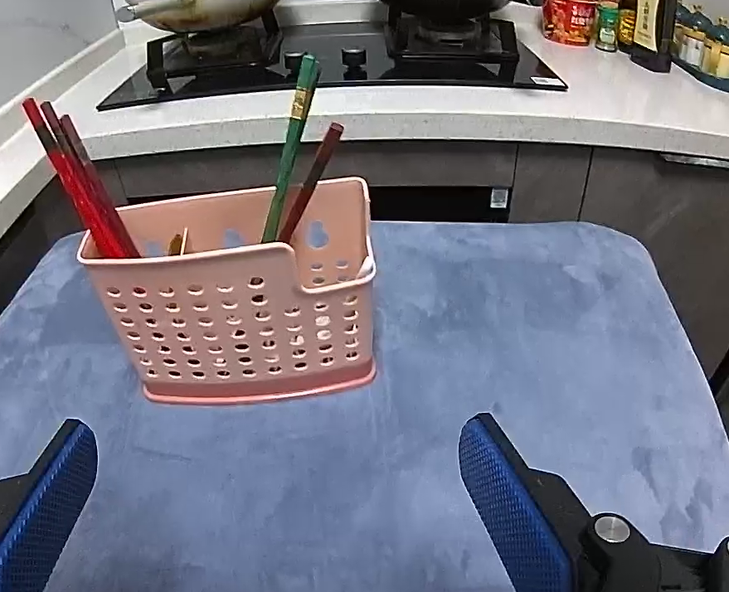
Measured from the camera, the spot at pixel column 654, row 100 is 72 cm away.
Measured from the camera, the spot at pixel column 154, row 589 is 27 cm away.
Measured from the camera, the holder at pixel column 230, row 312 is 32 cm away.
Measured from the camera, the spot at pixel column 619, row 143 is 66 cm away.
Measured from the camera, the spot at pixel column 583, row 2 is 87 cm away.
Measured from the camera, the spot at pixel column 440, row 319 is 45 cm away.
